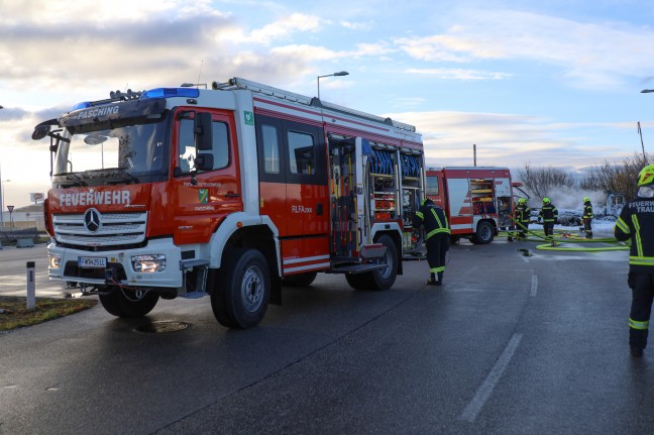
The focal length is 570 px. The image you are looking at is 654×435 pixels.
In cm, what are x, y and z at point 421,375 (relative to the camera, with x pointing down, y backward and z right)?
(144, -518, 86)

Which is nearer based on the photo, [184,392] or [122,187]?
[184,392]

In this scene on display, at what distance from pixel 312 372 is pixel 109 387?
1.82 m

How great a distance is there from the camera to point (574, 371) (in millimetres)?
5238

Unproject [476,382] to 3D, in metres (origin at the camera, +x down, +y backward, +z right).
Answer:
(1.43, -4.96, 1.30)

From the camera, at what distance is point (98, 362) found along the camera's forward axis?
591cm

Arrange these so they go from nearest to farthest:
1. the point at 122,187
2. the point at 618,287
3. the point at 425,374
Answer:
the point at 425,374
the point at 122,187
the point at 618,287

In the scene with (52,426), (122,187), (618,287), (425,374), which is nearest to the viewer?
(52,426)

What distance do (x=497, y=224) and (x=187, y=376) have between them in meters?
20.9

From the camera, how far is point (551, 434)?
3.82 m

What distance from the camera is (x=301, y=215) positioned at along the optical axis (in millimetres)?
8742

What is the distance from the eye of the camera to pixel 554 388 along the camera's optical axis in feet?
15.7

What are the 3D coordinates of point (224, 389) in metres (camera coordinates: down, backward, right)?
(1.48, -4.91, -0.88)

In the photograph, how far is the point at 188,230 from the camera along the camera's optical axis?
6684 mm

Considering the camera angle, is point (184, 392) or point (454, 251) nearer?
point (184, 392)

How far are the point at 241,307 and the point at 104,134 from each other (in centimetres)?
274

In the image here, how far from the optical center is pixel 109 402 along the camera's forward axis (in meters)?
4.64

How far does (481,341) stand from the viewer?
6453mm

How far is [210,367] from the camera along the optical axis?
558 cm

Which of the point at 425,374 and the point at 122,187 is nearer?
the point at 425,374

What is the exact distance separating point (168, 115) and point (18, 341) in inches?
135

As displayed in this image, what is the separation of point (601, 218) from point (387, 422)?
47.0 metres

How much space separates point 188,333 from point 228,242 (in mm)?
1264
